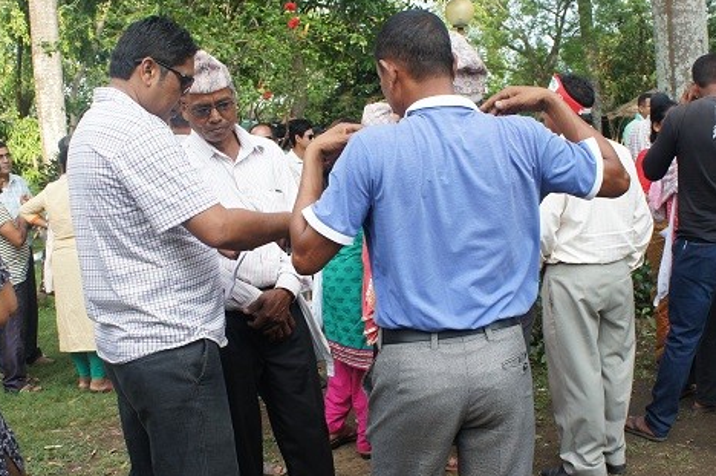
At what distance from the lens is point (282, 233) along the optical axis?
2758 millimetres

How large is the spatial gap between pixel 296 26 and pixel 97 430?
190 inches

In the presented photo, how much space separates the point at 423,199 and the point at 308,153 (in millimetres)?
369

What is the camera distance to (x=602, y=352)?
4.82 metres

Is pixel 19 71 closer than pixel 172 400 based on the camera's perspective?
No

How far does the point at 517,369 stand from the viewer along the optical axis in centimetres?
265

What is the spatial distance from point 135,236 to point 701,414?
4.23 metres

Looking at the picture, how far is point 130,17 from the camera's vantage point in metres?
9.94

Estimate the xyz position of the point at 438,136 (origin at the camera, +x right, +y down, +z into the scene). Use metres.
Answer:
(0.22, -0.27, 2.55)

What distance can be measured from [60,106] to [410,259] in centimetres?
1330

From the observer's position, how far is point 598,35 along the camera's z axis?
27663mm

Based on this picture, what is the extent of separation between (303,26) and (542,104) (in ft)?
23.2

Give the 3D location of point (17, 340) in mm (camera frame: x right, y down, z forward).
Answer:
(-2741, 825, 7428)

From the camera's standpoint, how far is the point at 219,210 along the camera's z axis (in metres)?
2.69

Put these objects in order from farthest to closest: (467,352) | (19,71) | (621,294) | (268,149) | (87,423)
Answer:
1. (19,71)
2. (87,423)
3. (621,294)
4. (268,149)
5. (467,352)

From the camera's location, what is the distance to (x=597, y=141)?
2897mm

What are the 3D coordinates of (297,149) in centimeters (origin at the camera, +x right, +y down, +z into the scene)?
(-50, -73, 763)

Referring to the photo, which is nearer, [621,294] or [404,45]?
[404,45]

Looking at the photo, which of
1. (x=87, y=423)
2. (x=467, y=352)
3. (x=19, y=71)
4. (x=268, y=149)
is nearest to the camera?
(x=467, y=352)

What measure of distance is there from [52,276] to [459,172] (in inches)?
224

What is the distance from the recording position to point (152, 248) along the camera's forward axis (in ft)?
9.14

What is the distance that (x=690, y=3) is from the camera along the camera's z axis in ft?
29.2

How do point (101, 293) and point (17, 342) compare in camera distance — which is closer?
point (101, 293)
